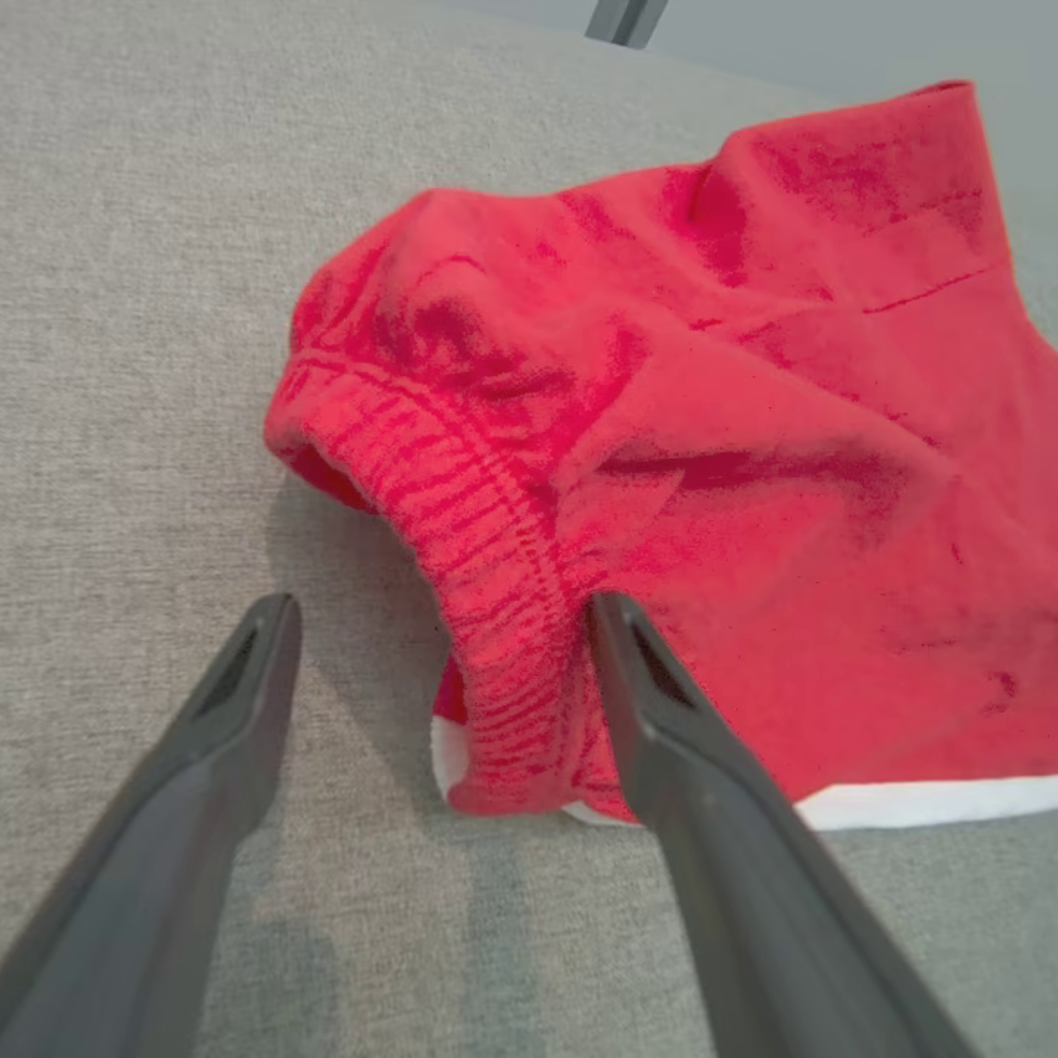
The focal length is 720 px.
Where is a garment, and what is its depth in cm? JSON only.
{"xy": [772, 484], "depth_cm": 13.5}
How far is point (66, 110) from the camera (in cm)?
21.1
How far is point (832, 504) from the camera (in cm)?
14.5
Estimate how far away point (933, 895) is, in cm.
17.9
